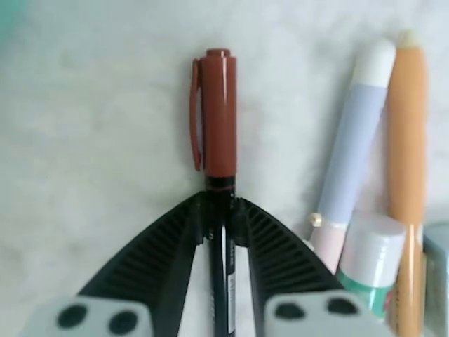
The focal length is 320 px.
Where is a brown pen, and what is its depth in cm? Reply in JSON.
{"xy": [214, 112], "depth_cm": 11.1}
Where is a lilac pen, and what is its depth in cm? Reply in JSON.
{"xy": [351, 147], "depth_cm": 11.5}
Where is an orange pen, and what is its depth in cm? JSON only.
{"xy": [407, 140], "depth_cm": 11.7}
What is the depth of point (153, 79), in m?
0.113
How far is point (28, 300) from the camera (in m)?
0.132
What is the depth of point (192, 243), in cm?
11.1
